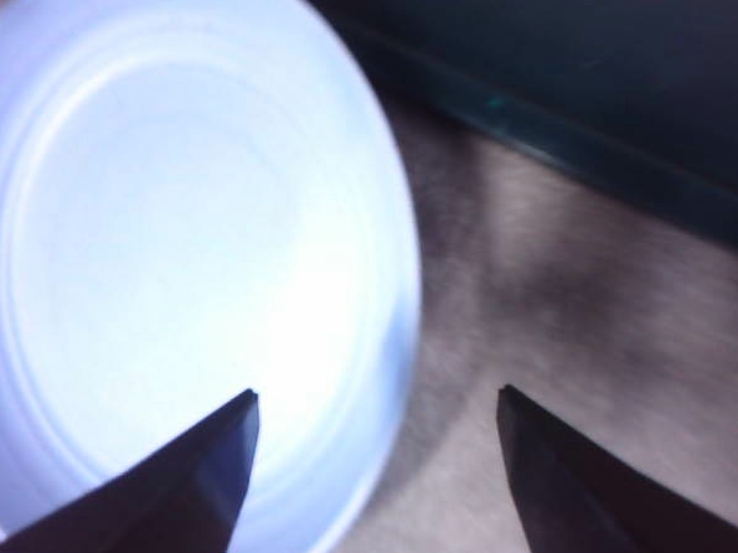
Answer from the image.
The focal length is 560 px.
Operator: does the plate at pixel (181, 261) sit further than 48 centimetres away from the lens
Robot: no
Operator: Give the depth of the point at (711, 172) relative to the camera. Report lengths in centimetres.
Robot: 12.7 centimetres
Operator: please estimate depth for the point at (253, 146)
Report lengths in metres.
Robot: 0.179 metres
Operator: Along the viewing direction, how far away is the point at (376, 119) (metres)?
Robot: 0.153 metres
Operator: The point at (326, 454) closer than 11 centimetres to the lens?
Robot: no
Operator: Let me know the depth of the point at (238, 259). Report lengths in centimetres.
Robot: 18.3 centimetres
